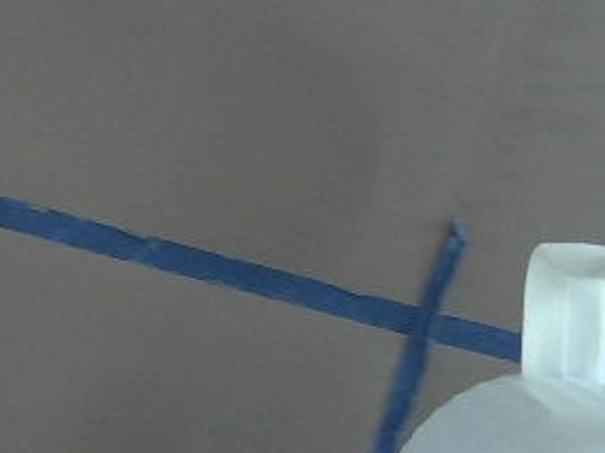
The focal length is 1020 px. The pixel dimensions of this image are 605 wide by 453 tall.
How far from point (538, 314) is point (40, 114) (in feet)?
0.58

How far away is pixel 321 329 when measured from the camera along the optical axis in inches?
13.53

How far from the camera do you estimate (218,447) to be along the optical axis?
1.133 feet

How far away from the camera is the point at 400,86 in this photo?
1.103ft

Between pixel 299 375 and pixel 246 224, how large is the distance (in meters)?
0.05

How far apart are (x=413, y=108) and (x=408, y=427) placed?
0.11 m

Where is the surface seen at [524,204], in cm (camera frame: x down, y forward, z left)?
(-0.7, 34.6, -7.6)

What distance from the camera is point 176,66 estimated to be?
32.9 cm

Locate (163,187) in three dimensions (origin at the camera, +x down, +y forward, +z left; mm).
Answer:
(-13, 333, 45)

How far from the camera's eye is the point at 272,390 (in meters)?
0.34

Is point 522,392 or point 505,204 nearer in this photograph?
point 522,392

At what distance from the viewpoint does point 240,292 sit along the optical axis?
0.34m

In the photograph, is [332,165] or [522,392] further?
[332,165]

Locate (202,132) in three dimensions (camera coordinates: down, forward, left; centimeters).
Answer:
(-3.1, 33.2, 3.2)

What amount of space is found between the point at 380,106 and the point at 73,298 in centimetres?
11.8

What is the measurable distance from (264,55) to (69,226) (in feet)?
0.27

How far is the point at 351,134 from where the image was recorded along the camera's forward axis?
1.105ft

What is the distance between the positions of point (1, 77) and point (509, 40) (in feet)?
0.55

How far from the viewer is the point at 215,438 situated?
13.58 inches

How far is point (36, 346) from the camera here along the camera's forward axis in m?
0.34

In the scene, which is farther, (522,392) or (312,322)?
(312,322)
